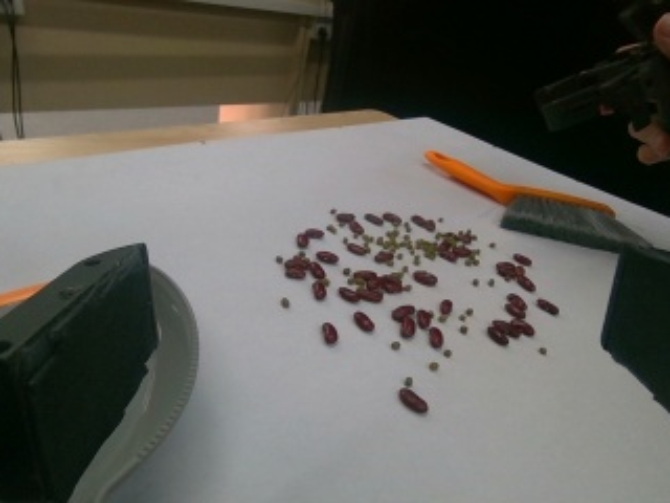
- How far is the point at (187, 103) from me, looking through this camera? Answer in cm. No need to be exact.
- The point at (187, 103) sits about 157 cm away.
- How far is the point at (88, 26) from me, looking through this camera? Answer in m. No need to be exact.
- The camera is 1.27 m from the point at (88, 26).
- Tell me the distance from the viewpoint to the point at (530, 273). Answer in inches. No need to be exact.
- Roughly 14 in.
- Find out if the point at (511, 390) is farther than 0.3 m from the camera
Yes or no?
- no
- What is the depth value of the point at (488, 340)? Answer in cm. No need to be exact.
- Roughly 27 cm.
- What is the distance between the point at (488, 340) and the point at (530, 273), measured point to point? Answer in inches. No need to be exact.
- Roughly 4 in in a straight line.
